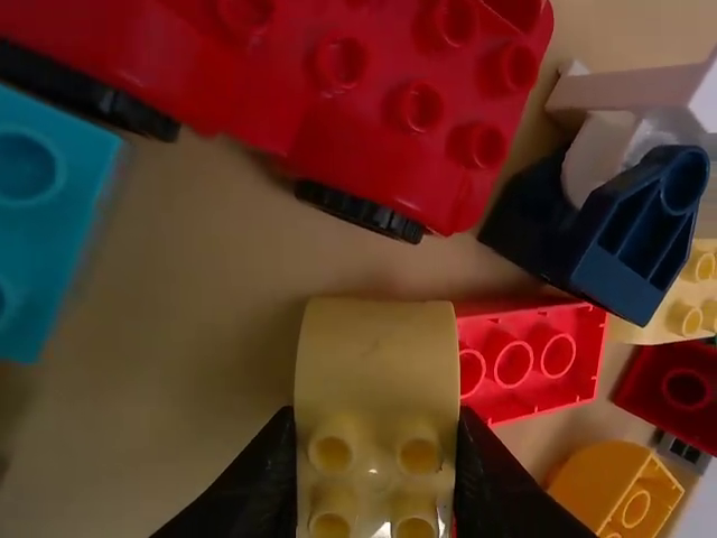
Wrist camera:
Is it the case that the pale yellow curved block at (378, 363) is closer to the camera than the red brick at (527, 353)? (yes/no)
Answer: Yes.
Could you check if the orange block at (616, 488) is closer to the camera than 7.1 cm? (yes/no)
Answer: No.
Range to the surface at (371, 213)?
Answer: 8.0 cm.
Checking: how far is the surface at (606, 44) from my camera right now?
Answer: 12.2 cm.
